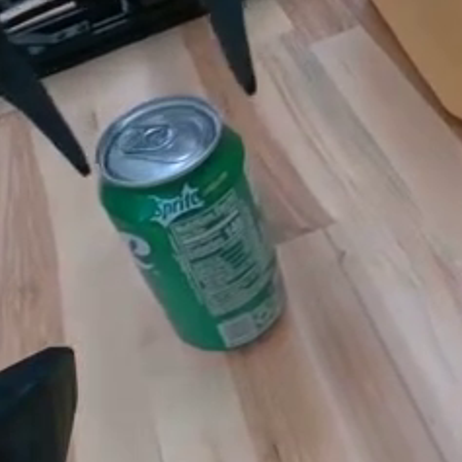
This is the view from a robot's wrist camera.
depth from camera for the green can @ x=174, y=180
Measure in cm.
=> roughly 25.1cm
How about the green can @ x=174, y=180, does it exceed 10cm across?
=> no
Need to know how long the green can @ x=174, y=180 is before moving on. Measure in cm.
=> roughly 12.8cm
